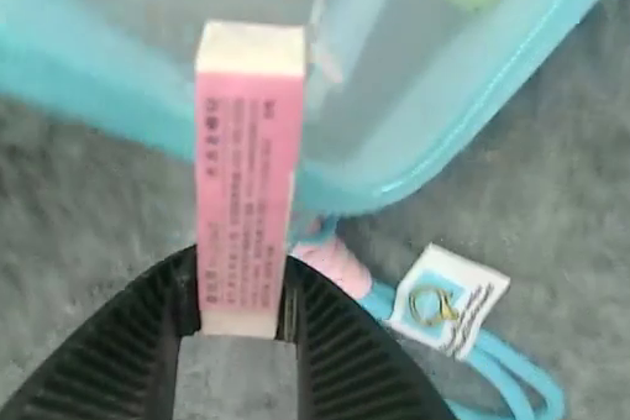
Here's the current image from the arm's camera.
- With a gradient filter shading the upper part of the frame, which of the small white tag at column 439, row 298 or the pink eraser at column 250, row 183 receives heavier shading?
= the pink eraser
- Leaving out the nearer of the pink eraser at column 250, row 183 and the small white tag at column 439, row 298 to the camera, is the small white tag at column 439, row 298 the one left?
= yes
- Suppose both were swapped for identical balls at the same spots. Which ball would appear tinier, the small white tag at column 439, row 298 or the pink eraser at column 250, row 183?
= the small white tag
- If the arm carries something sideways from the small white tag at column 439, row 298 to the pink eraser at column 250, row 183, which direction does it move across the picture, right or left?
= left
